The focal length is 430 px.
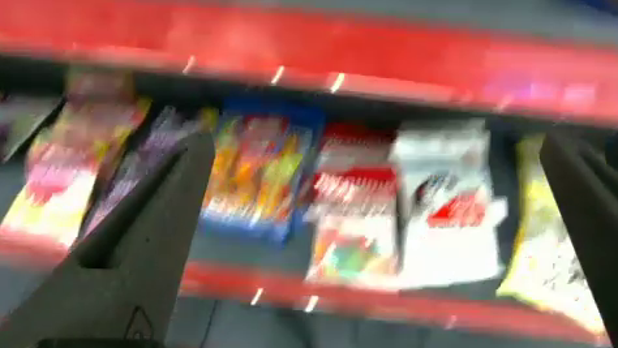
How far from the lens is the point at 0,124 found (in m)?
0.745

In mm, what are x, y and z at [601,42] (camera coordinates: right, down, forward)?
(161, -72, 221)

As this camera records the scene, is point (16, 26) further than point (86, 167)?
No

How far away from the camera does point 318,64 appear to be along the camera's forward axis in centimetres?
24.9

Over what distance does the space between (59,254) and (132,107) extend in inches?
10.12

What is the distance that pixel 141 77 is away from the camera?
74.9 cm

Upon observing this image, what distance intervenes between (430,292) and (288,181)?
0.822 feet

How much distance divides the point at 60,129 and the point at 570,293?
782mm

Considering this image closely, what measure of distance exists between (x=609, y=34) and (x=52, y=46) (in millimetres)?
325

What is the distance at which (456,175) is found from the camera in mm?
607

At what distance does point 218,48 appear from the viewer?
25.3 cm

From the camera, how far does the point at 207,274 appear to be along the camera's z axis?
1.992 ft

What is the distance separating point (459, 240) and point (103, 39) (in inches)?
19.05

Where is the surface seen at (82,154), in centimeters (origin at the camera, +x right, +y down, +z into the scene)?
(-33.4, -2.9, 66.5)

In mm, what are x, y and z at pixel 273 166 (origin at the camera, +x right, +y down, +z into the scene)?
(-52, -11, 645)

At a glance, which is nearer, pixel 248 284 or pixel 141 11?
pixel 141 11

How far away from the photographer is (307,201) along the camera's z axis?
62.8cm

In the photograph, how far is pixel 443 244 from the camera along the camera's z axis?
22.61 inches

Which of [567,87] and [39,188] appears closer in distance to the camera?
[567,87]

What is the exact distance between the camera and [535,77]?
232mm

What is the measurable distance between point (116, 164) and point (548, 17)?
0.629 metres
